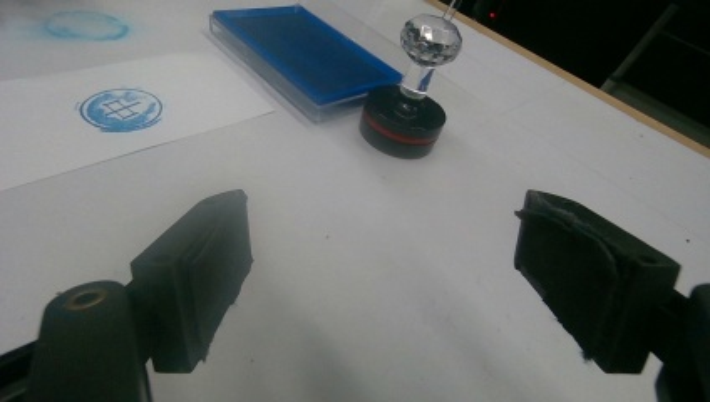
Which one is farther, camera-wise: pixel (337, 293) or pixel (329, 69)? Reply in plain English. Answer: Pixel (329, 69), by depth.
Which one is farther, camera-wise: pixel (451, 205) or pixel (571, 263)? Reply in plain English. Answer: Pixel (451, 205), by depth.
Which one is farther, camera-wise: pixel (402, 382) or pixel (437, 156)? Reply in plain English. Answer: Pixel (437, 156), by depth.
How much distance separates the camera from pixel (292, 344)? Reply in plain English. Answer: Pixel (292, 344) sits about 13.5 centimeters away.
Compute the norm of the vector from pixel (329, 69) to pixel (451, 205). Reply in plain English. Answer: 13.1 centimeters
